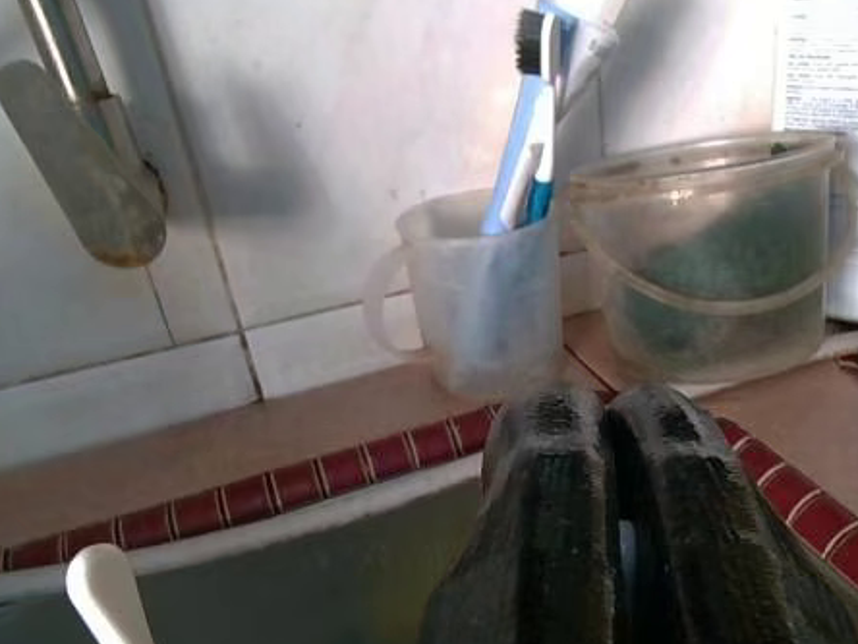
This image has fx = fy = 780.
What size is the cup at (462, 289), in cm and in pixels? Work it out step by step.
Actual size ≈ 9.5 cm
Edge pixels: (462, 194), (462, 393)
Size in the image = 393 - 194 = 199 px
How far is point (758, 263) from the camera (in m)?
0.308
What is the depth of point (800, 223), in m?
0.317
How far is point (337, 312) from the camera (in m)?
0.366
